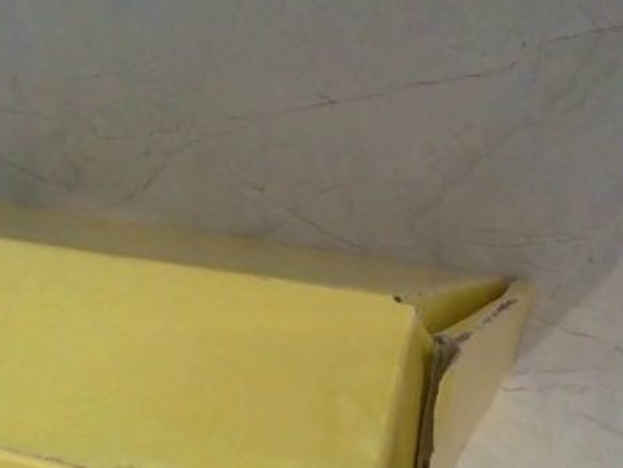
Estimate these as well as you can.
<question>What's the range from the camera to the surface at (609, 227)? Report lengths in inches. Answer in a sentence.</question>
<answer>From the lens, the surface at (609, 227) is about 7.7 inches away.</answer>
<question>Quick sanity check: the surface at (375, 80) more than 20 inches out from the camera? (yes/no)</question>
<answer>no</answer>
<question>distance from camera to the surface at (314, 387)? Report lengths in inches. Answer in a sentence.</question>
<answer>By my estimate, the surface at (314, 387) is 3.7 inches from the camera.</answer>
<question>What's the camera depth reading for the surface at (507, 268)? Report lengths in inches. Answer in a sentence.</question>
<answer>The range from the camera to the surface at (507, 268) is 8.2 inches.</answer>
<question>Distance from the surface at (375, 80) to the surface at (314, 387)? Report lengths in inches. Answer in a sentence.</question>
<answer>From the surface at (314, 387) to the surface at (375, 80) it is 5.9 inches.</answer>
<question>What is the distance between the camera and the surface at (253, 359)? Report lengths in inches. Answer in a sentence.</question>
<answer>The camera sees the surface at (253, 359) at a depth of 3.9 inches.</answer>
